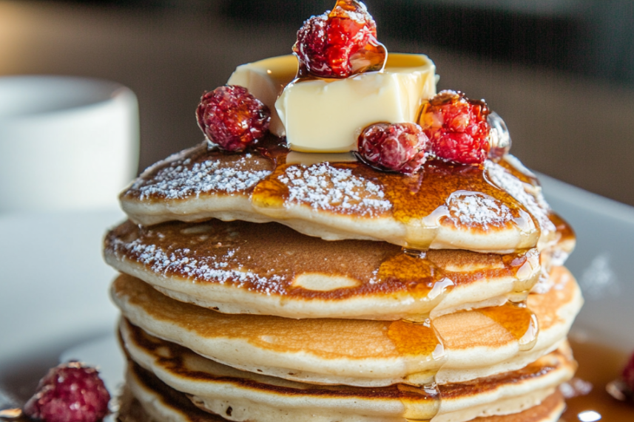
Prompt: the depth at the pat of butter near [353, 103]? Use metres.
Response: Roughly 0.283 m from the viewpoint.

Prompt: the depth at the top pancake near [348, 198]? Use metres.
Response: Roughly 0.271 m from the viewpoint.

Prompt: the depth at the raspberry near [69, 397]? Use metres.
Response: Roughly 0.307 m from the viewpoint.

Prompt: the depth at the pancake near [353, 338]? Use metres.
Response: Roughly 0.274 m from the viewpoint.

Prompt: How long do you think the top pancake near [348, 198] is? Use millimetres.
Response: 96 mm or so.

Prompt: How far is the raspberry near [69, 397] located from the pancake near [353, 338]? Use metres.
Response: Straight line: 0.081 m.

